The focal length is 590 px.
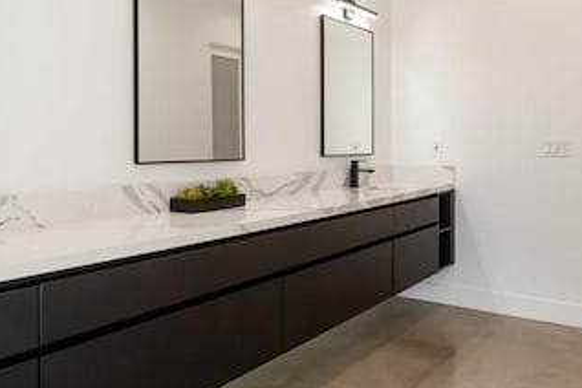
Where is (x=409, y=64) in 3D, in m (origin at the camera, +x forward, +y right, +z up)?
(4.98, 0.95, 1.08)

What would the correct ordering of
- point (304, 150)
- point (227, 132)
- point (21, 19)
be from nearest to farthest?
point (21, 19), point (227, 132), point (304, 150)

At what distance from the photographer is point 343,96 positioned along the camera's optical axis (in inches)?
170

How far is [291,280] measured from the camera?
2.68 metres

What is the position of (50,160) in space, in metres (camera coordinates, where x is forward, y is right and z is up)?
(2.21, -0.95, 0.13)

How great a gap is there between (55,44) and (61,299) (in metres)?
1.11

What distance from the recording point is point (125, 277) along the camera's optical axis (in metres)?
1.81

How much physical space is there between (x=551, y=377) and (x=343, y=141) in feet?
6.13

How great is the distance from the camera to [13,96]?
2054mm

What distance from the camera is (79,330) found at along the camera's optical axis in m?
1.67

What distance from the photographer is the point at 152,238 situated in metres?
1.93

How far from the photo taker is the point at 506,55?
4.58 metres

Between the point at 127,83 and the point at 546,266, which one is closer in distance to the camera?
the point at 127,83

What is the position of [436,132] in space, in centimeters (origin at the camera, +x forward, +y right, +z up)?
(490, 113, 51)

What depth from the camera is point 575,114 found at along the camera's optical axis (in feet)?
14.3

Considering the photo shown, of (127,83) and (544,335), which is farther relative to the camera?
(544,335)

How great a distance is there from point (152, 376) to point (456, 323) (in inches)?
117

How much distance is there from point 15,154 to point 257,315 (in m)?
1.15

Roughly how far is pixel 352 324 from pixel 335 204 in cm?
134

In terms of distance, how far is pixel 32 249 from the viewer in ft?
5.55

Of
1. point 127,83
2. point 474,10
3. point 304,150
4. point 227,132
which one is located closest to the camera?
point 127,83

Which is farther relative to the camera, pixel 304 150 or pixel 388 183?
pixel 388 183

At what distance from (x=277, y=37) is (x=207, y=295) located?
1.97 meters
